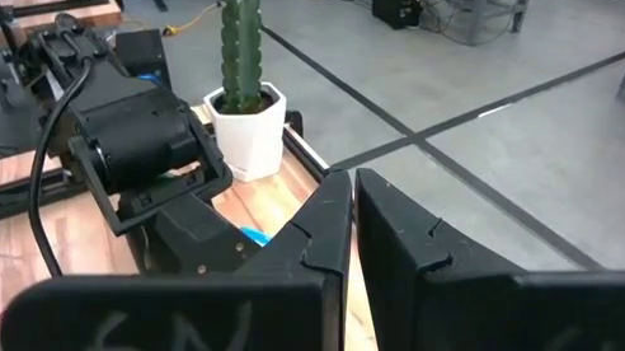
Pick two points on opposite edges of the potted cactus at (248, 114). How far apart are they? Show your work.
Physical size ≈ 30.3 cm
Opposite edges: (222, 8), (263, 175)
Size in pixels = √((263 − 222)² + (175 − 8)²) = 172 px
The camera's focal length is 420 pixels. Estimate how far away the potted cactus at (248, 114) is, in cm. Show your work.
Distance = focal length × physical size / size in pixels = 420 × 30.3 / 172 = 74.0 cm
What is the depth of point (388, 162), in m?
2.147
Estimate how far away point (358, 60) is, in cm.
317.4
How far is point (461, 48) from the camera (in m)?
3.338
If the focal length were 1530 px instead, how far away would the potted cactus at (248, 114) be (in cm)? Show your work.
Distance = focal length × physical size / size in pixels = 1530 × 30.3 / 172 = 269.5 cm
